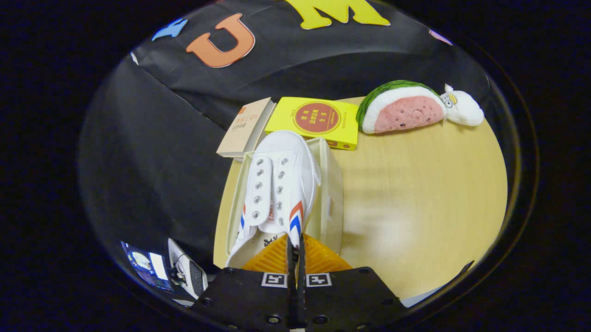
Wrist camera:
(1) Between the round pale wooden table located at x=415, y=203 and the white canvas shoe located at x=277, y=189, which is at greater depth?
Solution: The round pale wooden table, I'd say.
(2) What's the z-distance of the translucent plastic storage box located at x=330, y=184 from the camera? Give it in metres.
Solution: The translucent plastic storage box located at x=330, y=184 sits about 0.239 m away.
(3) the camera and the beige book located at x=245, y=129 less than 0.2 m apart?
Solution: nope
